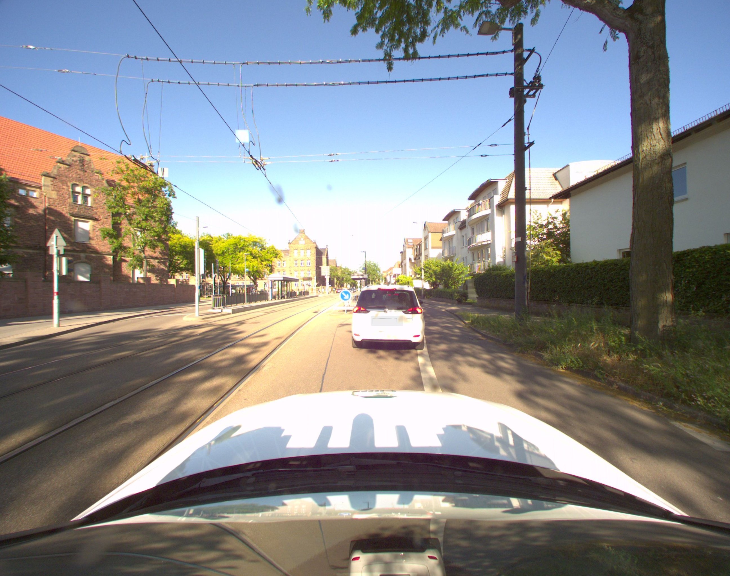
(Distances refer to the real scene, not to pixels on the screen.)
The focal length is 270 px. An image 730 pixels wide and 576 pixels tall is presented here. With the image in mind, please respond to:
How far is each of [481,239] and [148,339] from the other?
2588 cm

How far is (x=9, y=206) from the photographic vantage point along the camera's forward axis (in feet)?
56.9

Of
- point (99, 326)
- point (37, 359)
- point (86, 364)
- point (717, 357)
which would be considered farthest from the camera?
point (99, 326)

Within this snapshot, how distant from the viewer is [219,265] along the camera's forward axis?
2046 inches

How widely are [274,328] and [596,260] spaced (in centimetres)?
1221

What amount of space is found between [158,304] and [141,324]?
17189 mm

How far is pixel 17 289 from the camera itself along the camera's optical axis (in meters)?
14.7

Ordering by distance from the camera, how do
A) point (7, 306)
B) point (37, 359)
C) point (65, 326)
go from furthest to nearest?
point (7, 306)
point (65, 326)
point (37, 359)

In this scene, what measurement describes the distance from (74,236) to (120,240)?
488 centimetres

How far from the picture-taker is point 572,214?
1682 centimetres

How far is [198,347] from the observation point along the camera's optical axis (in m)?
7.46

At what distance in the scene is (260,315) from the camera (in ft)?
54.3

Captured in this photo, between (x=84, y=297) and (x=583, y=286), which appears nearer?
(x=583, y=286)

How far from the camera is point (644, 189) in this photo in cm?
457

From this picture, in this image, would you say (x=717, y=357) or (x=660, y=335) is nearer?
(x=717, y=357)

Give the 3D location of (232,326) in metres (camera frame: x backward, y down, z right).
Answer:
(-11.60, 1.69, -5.86)

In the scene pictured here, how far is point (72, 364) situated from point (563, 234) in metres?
24.4

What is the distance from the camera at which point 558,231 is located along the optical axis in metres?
19.4

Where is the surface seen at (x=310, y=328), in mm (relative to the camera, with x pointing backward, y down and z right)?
(-10542, 1605, -2306)

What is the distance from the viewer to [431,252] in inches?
1953

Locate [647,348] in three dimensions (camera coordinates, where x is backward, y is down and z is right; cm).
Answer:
(-441, 100, 449)

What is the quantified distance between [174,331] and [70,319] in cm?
866
